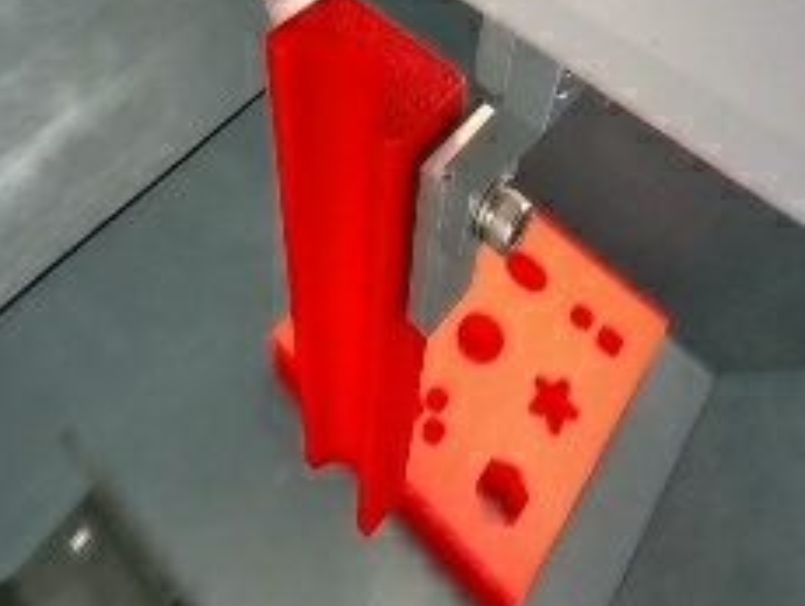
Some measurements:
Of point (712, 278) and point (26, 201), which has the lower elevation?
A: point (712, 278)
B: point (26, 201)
B
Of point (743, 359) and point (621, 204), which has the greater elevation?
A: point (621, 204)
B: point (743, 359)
A
